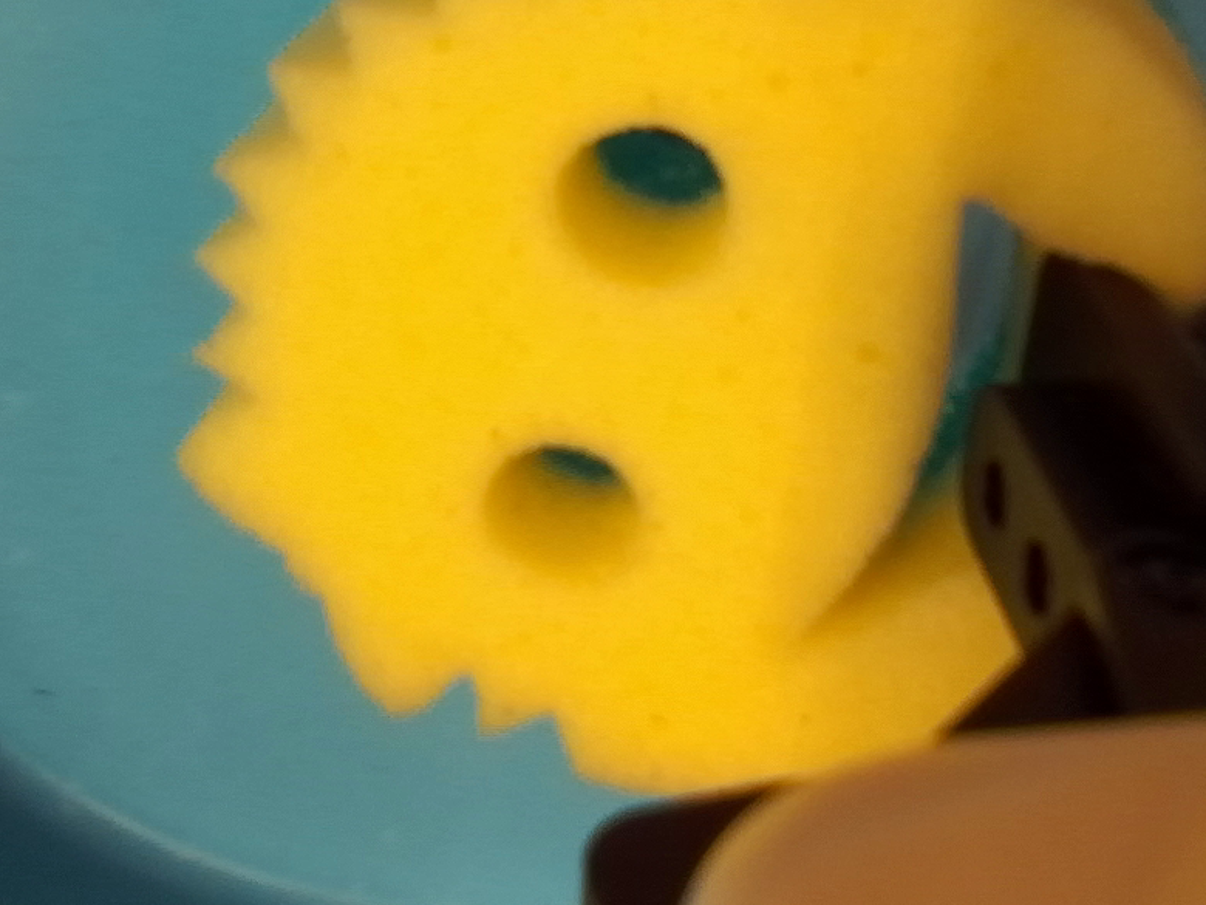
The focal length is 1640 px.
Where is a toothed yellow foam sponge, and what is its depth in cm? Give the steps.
Pixel: (651, 112)
Opposite edges: (285, 53), (931, 428)
Size in pixels = √((931 - 285)² + (428 - 53)²) = 747 px
Real size ≈ 6.7 cm
Distance from the camera = focal length × real size / size in pixels = 1640 × 6.7 / 747 = 14.7 cm
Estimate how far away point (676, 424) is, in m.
0.15
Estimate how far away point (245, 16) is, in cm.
19.3
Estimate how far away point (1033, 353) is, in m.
0.15
